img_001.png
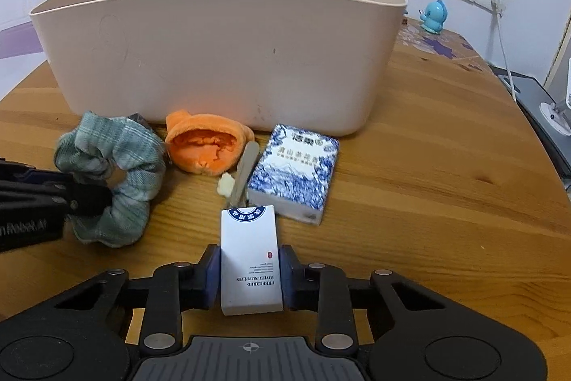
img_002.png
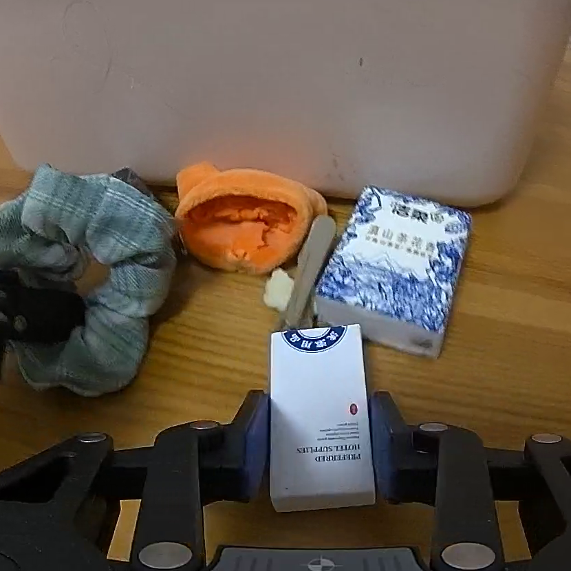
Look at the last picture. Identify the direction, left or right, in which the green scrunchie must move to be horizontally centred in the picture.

right

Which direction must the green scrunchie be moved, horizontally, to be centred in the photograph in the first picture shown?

right

